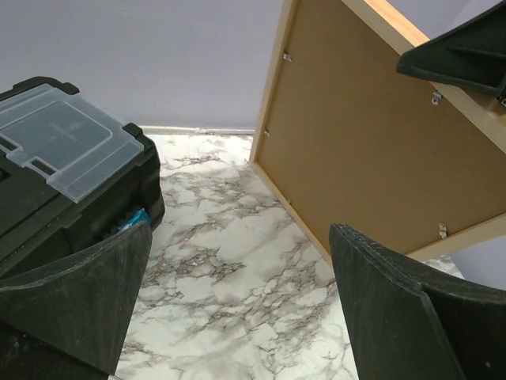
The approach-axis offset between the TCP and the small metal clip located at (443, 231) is 9 centimeters.
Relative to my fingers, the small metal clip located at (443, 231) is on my right.
